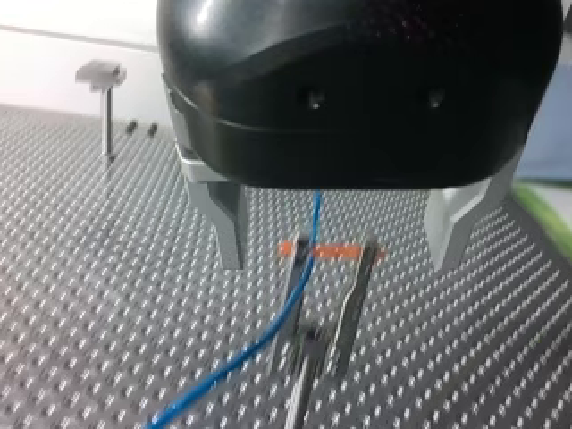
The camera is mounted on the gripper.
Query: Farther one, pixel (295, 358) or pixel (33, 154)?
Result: pixel (33, 154)
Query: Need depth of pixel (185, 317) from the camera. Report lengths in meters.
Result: 0.414 meters
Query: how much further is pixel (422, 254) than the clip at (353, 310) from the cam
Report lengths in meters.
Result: 0.364 meters
